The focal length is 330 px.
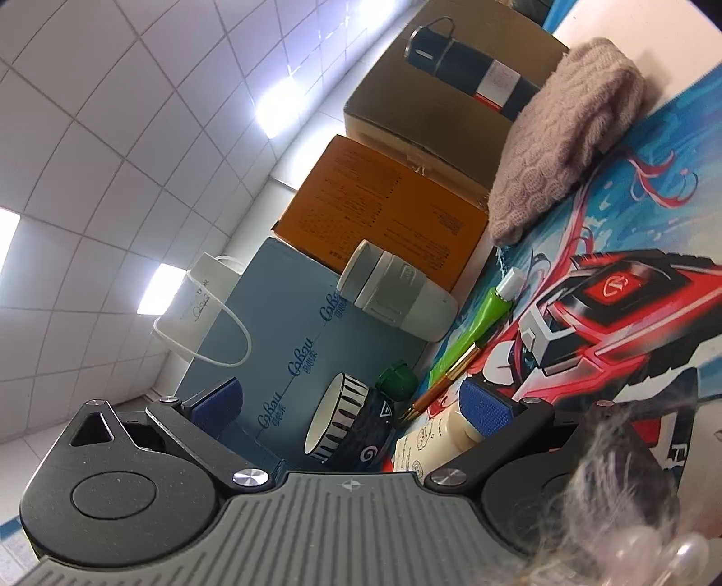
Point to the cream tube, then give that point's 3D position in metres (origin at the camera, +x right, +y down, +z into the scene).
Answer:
(433, 446), at (0.051, 0.088, 0.184)

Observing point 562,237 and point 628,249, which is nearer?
point 628,249

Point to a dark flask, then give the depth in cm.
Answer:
[469,77], 34.0 cm

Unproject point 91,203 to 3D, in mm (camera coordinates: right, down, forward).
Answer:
(-1726, -646, 1710)

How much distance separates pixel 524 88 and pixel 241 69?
2.90 meters

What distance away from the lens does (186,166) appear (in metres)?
2.54

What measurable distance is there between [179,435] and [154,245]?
10.622 feet

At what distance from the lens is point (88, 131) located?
1.35 meters

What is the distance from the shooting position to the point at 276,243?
487mm

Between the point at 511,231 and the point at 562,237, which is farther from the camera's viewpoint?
the point at 511,231

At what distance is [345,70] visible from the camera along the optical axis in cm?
416.3

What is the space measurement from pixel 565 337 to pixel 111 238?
278.7 cm

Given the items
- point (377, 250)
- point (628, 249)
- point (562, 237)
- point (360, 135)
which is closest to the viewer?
point (628, 249)

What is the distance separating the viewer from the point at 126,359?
3108 millimetres

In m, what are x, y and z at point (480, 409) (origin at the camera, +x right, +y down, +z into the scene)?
(0.046, 0.038, 0.106)

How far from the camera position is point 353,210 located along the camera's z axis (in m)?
0.52

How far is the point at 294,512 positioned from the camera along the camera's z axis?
0.157 ft

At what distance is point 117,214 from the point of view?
2029mm

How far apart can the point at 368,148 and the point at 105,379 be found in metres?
3.67
